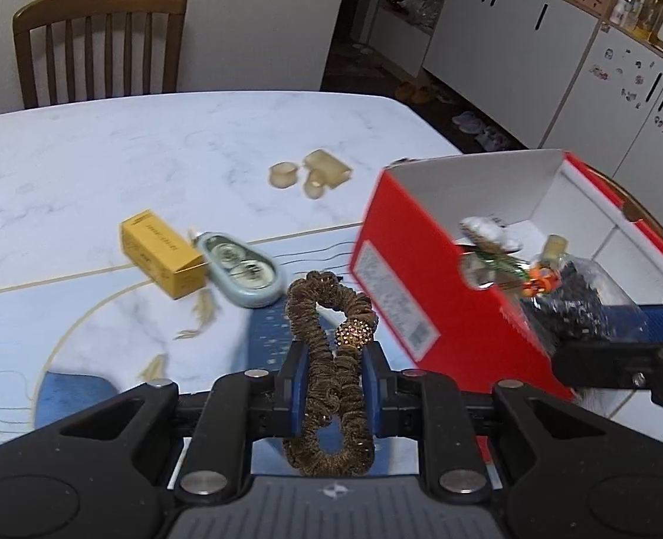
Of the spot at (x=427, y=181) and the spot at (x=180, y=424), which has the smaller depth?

The spot at (x=180, y=424).

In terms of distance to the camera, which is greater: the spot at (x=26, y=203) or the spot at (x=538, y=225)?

The spot at (x=538, y=225).

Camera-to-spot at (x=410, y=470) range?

28.0 cm.

